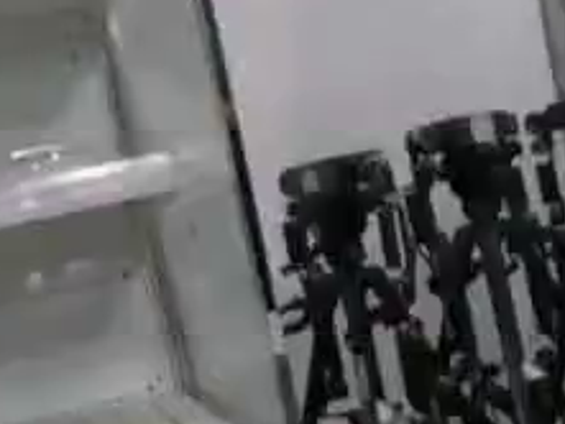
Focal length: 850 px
Prompt: What's the camera's distance to the spot at <471, 19>? Tell me briefly.
Response: Seen from the camera, the spot at <471, 19> lies at a depth of 2.0 metres.

Prompt: What distance is the spot at <346, 182> from the camera at? Tell me briefly.
Response: The distance between the lens and the spot at <346, 182> is 1.3 metres.

Prompt: Give me the range from the camera to the spot at <34, 404>. Tell me briefly.
Response: The depth of the spot at <34, 404> is 1.3 metres.

Prompt: camera to the spot at <517, 384> distance pls
Tell me briefly.
Response: Measured from the camera, the spot at <517, 384> is 1.4 metres away.

Prompt: how about the spot at <397, 108>, is it farther than 3 metres from the camera
Answer yes or no.
Response: No.

